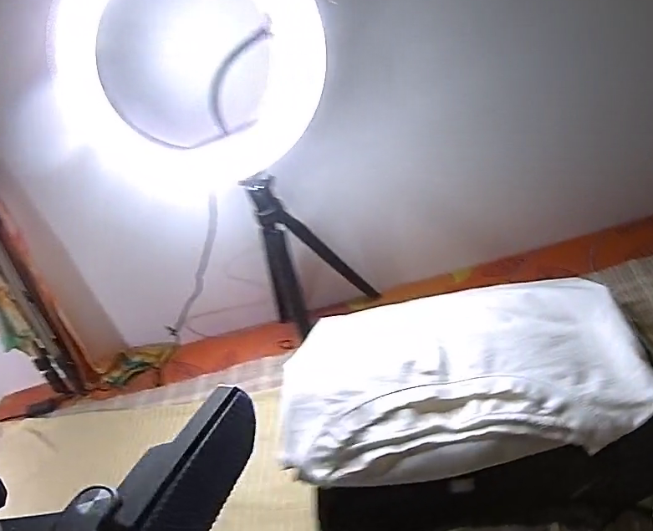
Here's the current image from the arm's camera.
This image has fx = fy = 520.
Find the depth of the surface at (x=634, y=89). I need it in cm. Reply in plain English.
Looks like 45.7 cm.
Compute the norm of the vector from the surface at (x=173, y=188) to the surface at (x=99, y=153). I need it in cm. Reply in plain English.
The distance is about 10.5 cm.
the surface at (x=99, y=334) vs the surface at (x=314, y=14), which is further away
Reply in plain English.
The more distant is the surface at (x=99, y=334).
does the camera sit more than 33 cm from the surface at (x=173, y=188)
Yes.
